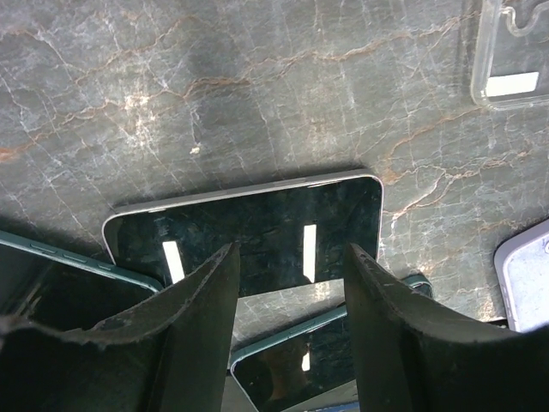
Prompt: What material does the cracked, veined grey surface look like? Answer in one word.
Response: Stone

Prompt: Work out how far left or right the spot at pixel (x=269, y=219) is from the claw. Round it. Say it as you would aloud.
Response: one centimetre left

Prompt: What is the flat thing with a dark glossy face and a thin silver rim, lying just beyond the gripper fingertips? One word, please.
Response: Phone

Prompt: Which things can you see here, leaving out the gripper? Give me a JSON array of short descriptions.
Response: ["phone with a silver rim", "dark-screened device with a teal edge at the left", "dark-screened device with a teal edge at the bottom", "clear plastic case or tray", "pale lilac-edged object at the right"]

